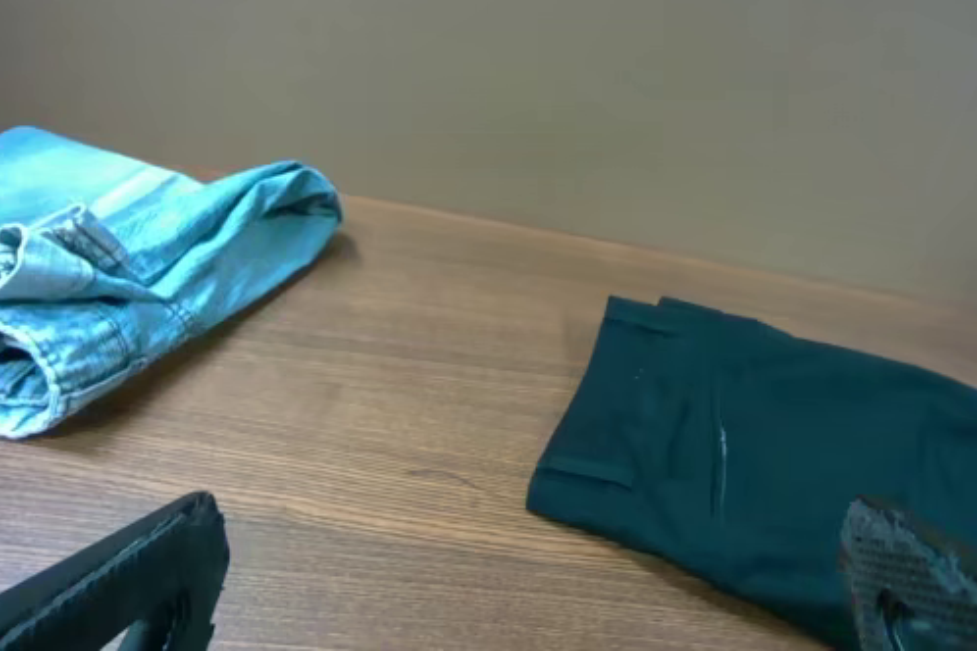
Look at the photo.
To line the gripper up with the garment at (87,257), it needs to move 220 mm to the left.
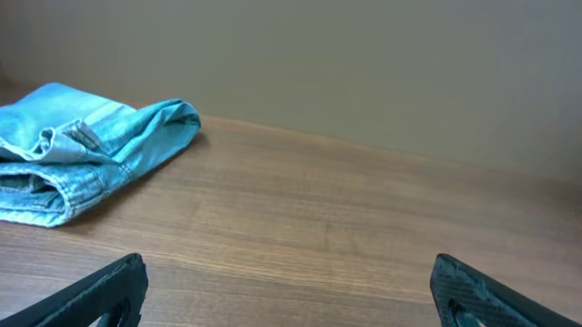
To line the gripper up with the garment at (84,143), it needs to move 220 mm to the left.
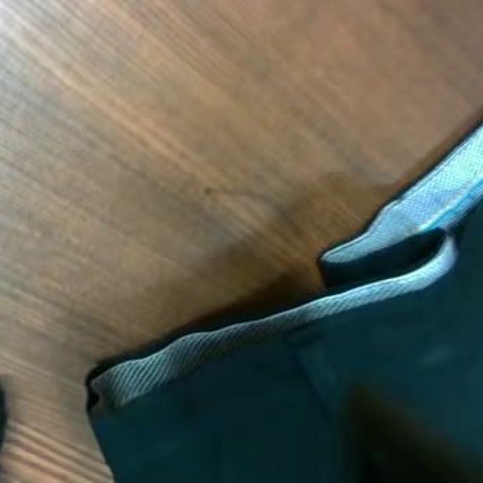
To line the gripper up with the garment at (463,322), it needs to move 134 mm to the right.
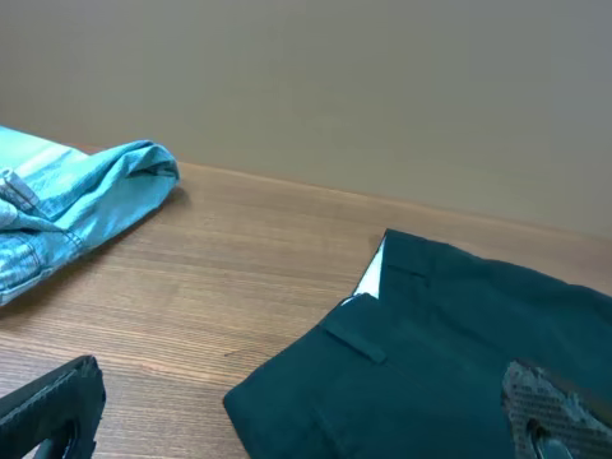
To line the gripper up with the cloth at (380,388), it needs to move 56 mm to the right.
